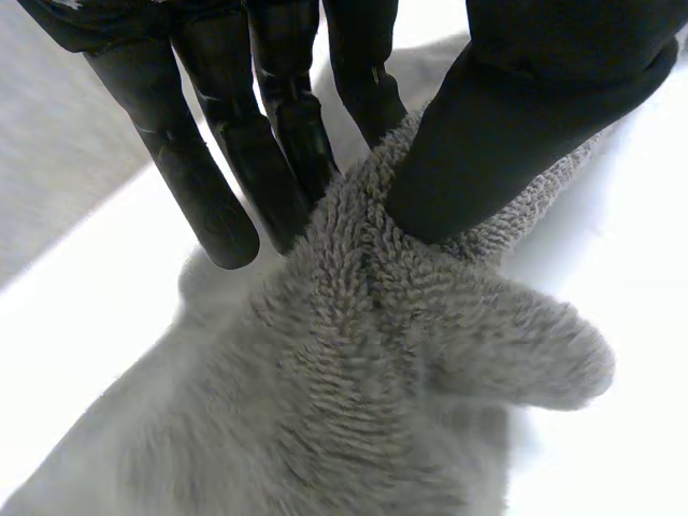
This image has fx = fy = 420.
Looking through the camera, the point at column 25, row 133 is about 48.7 cm away.
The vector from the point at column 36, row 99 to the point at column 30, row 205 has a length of 12.5 cm.
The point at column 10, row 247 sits 50.3 cm from the camera.
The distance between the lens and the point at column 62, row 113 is 50.7 cm.
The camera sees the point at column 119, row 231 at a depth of 49.3 cm.
